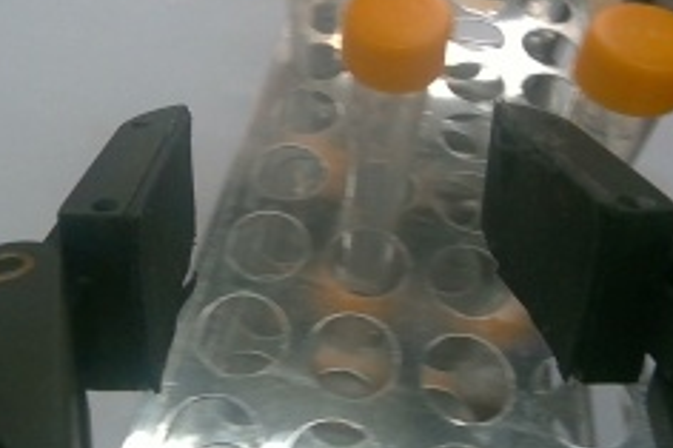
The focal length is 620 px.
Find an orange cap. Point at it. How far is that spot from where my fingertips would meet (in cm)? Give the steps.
Where the fingertips would meet: at (344, 196), depth ≈ 11.2 cm
Orange cap: at (643, 52), depth ≈ 10.7 cm
Ahead = object depth - fingertip depth = 10.7 - 11.2 = -0.5 cm
Right of the fingertips ≈ 5.2 cm
Down from the fingertips ≈ -2.5 cm
Distance = √(ahead² + right² + down²) = √((-0.5)² + 5.2² + (-2.5)²) = 5.8 cm
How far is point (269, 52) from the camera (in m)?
0.307
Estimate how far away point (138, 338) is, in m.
0.079
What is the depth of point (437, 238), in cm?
14.8
